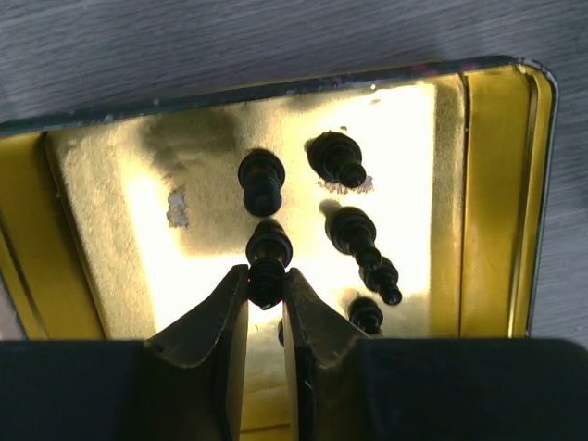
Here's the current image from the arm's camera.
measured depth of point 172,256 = 17.3 centimetres
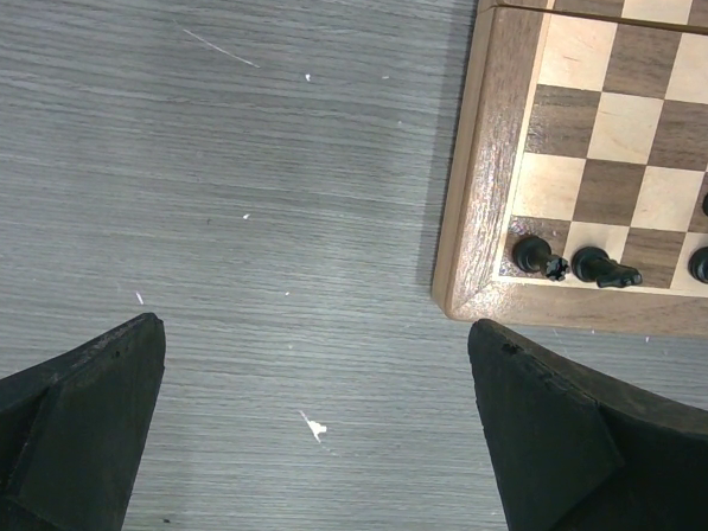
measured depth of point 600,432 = 8.1 centimetres
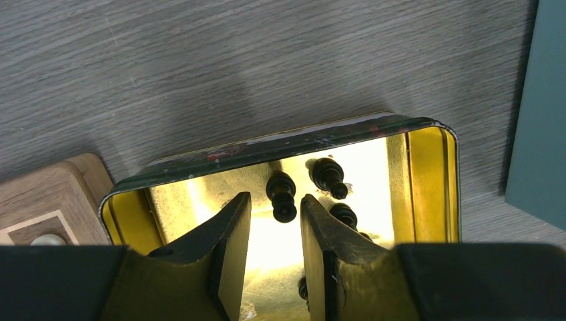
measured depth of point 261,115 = 17.7 centimetres
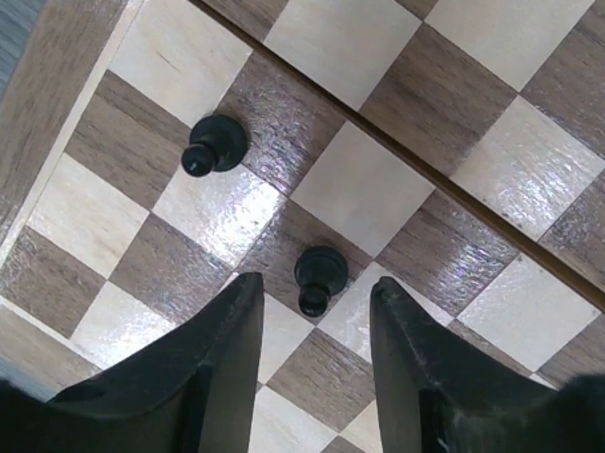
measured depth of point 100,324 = 19.3 centimetres
